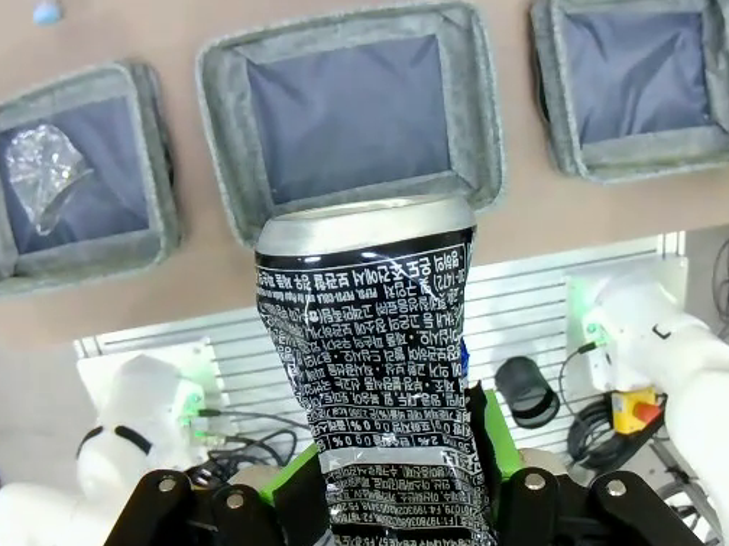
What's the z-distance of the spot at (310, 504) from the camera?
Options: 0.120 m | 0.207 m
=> 0.120 m
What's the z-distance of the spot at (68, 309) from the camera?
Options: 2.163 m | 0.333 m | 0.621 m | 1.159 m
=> 0.621 m
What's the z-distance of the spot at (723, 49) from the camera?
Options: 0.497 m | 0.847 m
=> 0.497 m
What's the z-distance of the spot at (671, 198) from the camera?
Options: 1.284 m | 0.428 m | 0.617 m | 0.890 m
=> 0.617 m
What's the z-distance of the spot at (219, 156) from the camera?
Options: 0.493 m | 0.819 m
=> 0.493 m
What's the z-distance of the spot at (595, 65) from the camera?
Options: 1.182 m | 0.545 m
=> 0.545 m
